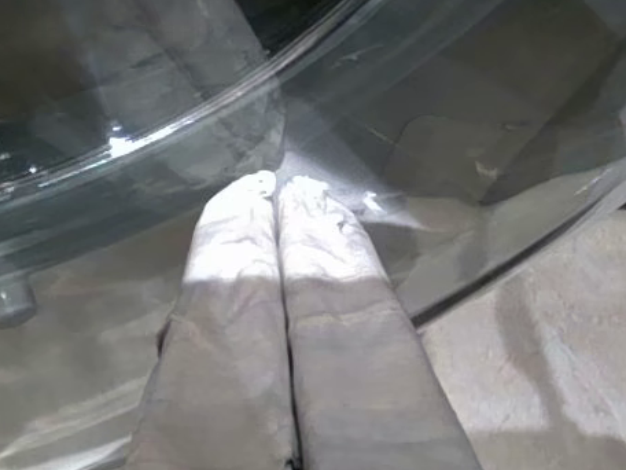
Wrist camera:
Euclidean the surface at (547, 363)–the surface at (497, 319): 5.2 centimetres
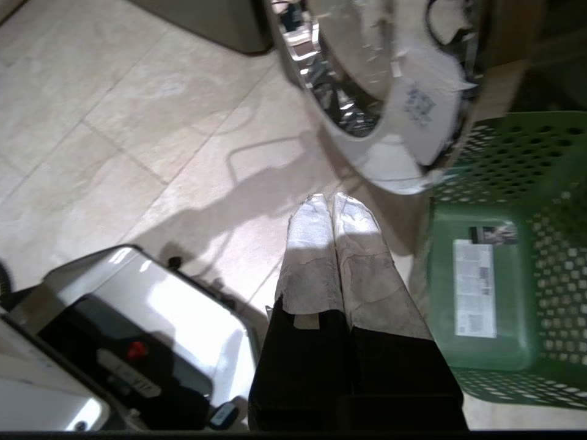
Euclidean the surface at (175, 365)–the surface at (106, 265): 20.0 centimetres
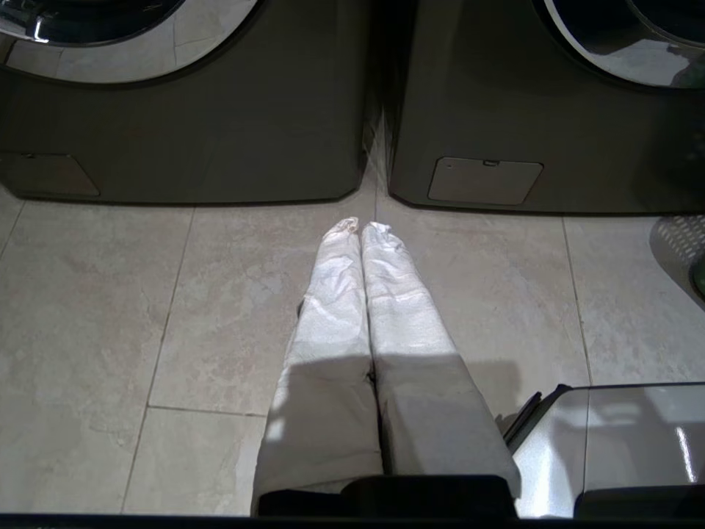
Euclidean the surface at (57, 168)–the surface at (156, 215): 18.6 centimetres
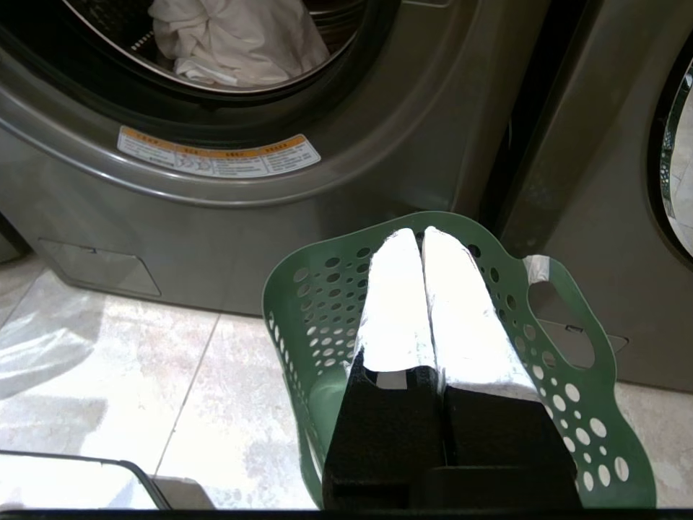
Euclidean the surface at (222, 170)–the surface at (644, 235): 48.5 centimetres
